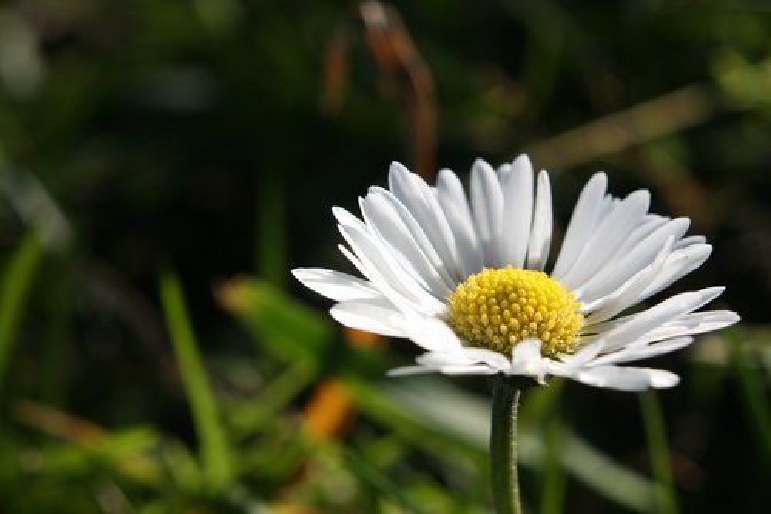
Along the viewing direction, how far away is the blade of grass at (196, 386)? 14 cm from the camera.
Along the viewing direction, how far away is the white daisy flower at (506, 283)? 11 cm from the camera.
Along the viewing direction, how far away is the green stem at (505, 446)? 10 cm from the camera.
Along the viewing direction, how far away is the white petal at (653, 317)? 10 cm from the camera.
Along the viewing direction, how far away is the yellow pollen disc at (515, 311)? 11 cm from the camera.
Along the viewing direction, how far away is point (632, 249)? 11 cm from the camera.
